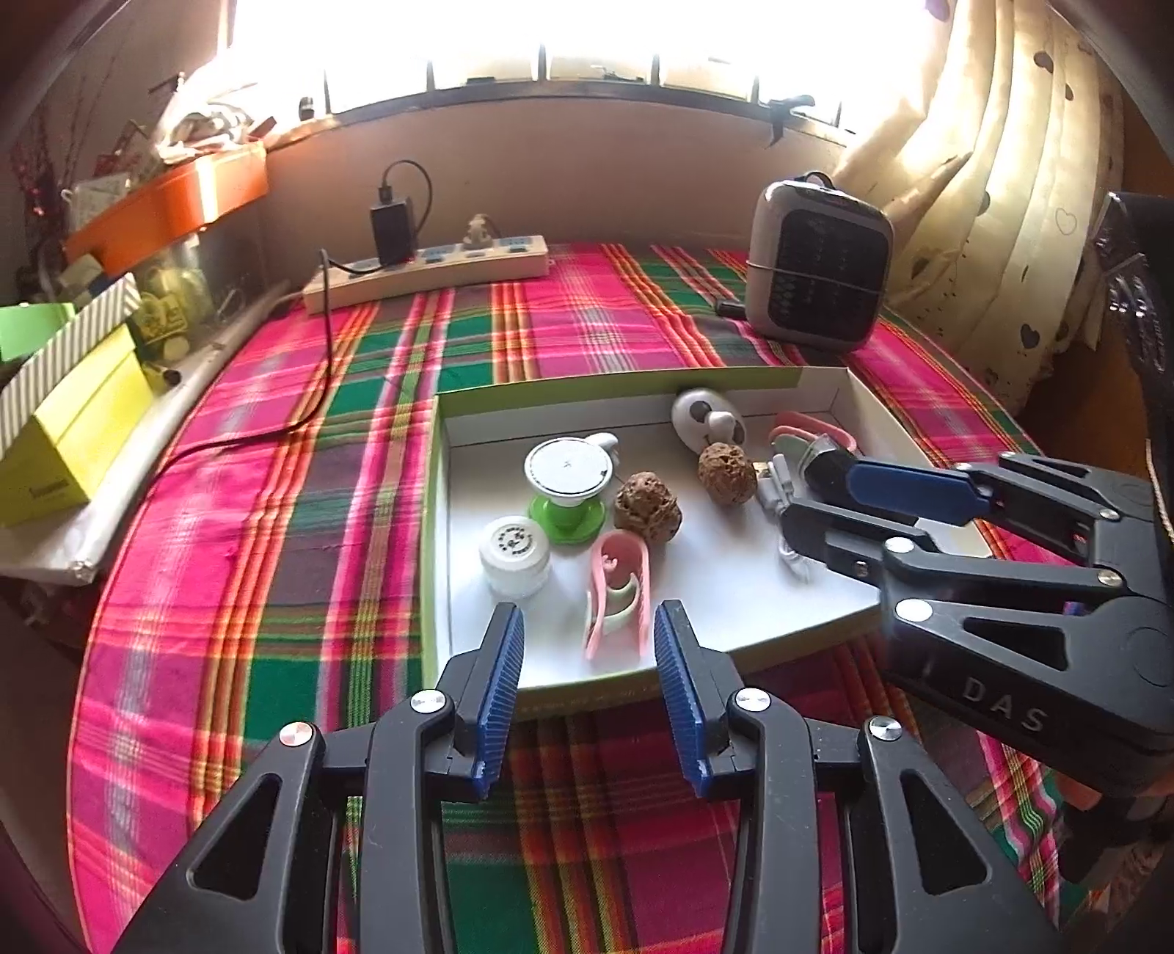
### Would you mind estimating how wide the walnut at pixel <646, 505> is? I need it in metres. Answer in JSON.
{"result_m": 0.027}

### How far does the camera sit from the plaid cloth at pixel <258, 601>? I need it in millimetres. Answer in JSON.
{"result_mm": 164}

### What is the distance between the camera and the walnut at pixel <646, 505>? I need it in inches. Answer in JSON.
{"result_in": 6.8}

